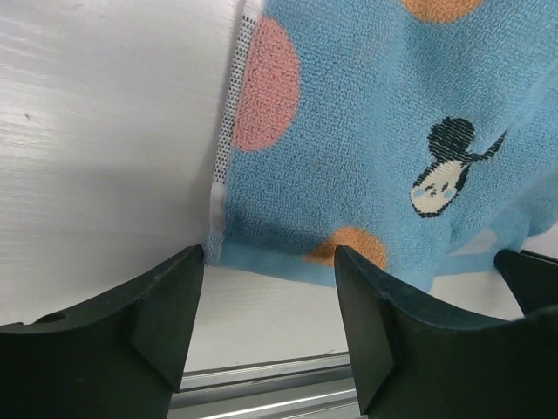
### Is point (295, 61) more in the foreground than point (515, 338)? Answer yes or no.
No

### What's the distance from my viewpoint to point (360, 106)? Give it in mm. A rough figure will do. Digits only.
129

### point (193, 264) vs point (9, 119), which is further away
point (193, 264)

